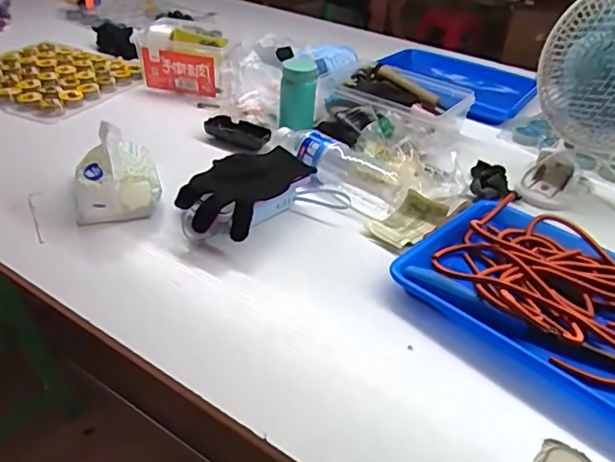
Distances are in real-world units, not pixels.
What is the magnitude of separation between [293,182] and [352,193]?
114mm

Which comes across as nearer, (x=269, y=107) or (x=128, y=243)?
(x=128, y=243)

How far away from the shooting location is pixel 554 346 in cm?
51.7

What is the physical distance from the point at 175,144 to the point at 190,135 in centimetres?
3.0

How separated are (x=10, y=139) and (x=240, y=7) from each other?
1029 mm

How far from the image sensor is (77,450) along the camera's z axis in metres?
1.10

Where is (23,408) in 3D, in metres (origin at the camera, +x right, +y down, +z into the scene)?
(-0.592, 0.370, 1.065)

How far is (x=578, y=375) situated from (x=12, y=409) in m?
1.06

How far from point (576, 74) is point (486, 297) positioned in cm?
33.3

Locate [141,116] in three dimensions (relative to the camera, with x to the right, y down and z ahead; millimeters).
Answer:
(-302, -209, 933)

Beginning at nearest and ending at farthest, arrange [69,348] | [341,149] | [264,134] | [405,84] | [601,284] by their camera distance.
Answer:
[601,284]
[341,149]
[264,134]
[405,84]
[69,348]

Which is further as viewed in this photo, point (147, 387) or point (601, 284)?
point (147, 387)

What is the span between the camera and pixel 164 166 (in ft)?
2.68

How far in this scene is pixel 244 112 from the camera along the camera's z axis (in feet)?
2.91

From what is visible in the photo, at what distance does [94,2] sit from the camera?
1554 mm

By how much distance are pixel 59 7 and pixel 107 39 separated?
0.29 meters

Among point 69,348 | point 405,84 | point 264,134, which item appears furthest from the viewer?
point 69,348

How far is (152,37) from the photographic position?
1.00 metres

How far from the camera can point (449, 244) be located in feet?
2.11

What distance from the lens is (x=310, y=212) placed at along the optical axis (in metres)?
0.69

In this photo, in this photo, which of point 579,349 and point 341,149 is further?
point 341,149

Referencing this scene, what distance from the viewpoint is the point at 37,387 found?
1.06 metres

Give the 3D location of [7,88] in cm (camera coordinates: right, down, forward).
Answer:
(-52.6, -25.0, 89.7)
